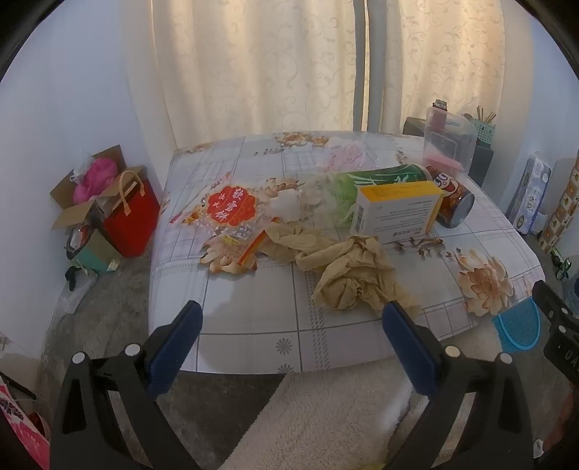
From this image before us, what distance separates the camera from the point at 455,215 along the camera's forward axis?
0.819 ft

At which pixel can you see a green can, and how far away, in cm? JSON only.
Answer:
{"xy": [387, 175], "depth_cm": 25.8}

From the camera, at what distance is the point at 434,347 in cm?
6.4

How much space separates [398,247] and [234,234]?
20.7 cm

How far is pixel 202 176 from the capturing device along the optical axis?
0.425 meters

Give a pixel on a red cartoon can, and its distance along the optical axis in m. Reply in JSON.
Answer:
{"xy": [451, 203], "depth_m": 0.243}

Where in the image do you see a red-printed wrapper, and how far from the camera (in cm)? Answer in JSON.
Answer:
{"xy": [231, 209], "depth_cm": 29.1}

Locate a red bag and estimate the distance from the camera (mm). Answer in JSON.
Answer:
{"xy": [130, 220], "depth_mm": 880}

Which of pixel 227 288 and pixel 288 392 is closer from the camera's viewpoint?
pixel 288 392

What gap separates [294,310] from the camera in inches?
8.13

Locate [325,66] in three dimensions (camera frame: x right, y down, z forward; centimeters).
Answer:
(18.2, -86.8, 83.5)

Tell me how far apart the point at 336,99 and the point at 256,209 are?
1.015 m

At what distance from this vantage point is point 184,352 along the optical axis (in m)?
0.080

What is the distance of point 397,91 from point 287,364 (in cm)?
120.6

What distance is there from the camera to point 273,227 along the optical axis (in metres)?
0.267

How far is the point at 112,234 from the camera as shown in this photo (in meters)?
0.837

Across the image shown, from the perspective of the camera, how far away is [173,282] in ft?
0.779

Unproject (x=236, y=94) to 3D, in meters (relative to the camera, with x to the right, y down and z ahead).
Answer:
(-0.277, -0.768, 0.947)

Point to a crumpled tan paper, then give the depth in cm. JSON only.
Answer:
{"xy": [347, 274], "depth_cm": 20.5}

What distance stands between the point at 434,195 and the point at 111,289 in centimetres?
124.6

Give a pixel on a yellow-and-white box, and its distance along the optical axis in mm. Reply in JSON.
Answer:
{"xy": [395, 213], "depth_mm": 226}

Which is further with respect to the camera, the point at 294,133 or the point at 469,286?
the point at 294,133
